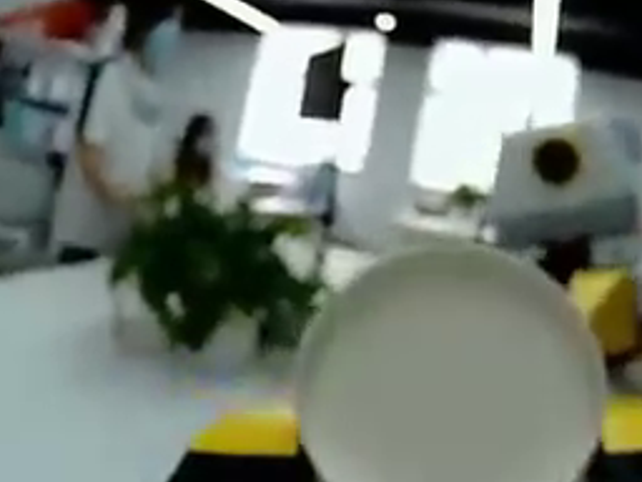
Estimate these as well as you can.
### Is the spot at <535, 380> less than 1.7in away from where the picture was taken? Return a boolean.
false

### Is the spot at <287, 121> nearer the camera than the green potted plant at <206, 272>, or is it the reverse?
the green potted plant at <206, 272>

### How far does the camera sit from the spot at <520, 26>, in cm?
520.7cm

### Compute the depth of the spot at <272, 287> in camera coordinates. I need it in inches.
34.8in

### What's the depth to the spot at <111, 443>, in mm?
627mm

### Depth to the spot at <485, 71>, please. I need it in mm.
5384mm

